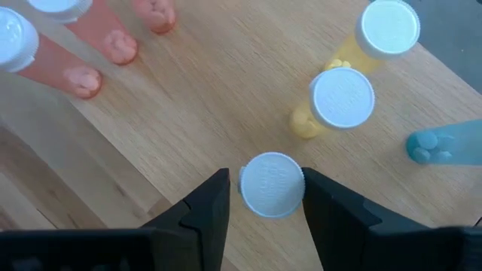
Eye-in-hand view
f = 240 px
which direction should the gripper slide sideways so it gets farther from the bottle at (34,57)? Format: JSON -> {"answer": "right"}
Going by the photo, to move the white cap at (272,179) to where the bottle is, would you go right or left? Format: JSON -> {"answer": "left"}
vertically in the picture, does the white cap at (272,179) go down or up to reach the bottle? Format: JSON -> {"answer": "up"}
